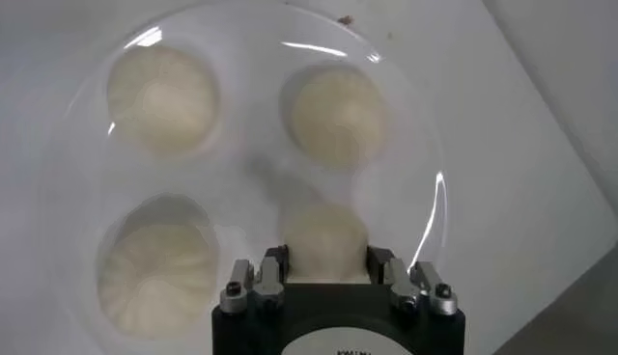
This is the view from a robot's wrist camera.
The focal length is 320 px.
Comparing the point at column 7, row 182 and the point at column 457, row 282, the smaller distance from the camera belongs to the point at column 7, row 182.
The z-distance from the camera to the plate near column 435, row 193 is 12 inches.
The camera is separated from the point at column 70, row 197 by 10 inches.
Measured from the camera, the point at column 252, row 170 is 11 inches away.
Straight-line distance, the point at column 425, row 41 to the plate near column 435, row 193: 6 inches.
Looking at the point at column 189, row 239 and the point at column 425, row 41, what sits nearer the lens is the point at column 189, row 239.
